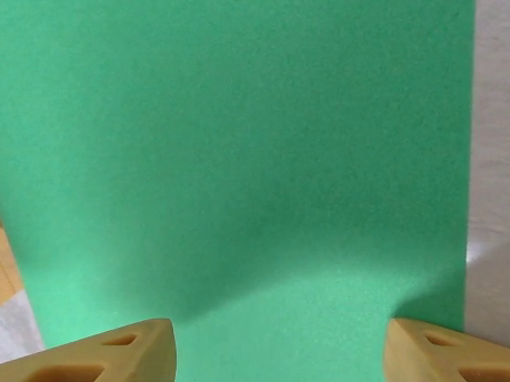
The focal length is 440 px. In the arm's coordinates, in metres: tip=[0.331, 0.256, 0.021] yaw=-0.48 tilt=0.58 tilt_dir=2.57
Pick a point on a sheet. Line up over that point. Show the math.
Sheet: pixel (249, 104)
Spot straight below the gripper: (303, 313)
Error right in the picture ≈ -0.013 m
Error up in the picture ≈ 0.047 m
Picture right, in the arm's axes = (cos(yaw), sin(yaw)) = (cos(-0.48), sin(-0.48)) = (0.887, -0.462)
Picture up, in the arm's axes = (-sin(yaw), cos(yaw)) = (0.462, 0.887)
Move = error right × picture right + error up × picture up = -0.013 × (0.887, -0.462) + 0.047 × (0.462, 0.887) = (0.010, 0.048) m
New position = tip + move = (0.331, 0.256) + (0.010, 0.048) = (0.341, 0.304) m
Length of the move = √(0.010² + 0.048²) = 0.049 m
Lined up to begin with (within 0.02 m)? 0.049 ≥ 0.02, so no
